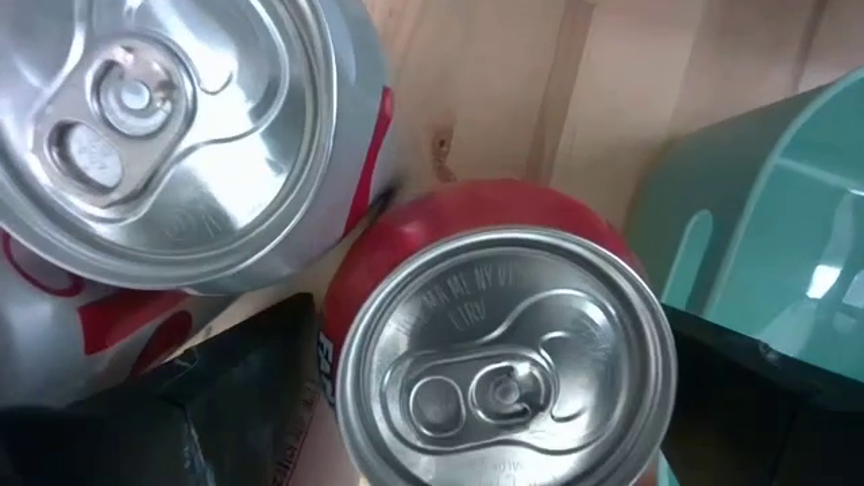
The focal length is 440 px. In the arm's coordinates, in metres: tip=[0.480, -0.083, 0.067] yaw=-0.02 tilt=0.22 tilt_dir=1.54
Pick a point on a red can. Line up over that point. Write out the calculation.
Red can: pixel (502, 354)
Going straight down, the gripper lands at: (471, 315)
Error right in the picture ≈ 0.001 m
Error up in the picture ≈ 0.006 m (measured in the arm's xy plane; from this camera angle, the point appears below the landing spot)
Picture right, in the arm's axes = (cos(yaw), sin(yaw)) = (cos(-0.02), sin(-0.02)) = (1.000, -0.020)
Picture up, in the arm's axes = (-sin(yaw), cos(yaw)) = (0.020, 1.000)
Move = error right · picture right + error up · picture up = 0.001 · (1.000, -0.020) + 0.006 · (0.020, 1.000) = (0.001, 0.006) m
Goal = tip + move = (0.480, -0.083) + (0.001, 0.006) = (0.481, -0.077) m
Distance to move = √(0.001² + 0.006²) = 0.006 m
Lined up already (within 0.02 m)? 0.006 < 0.02, so yes
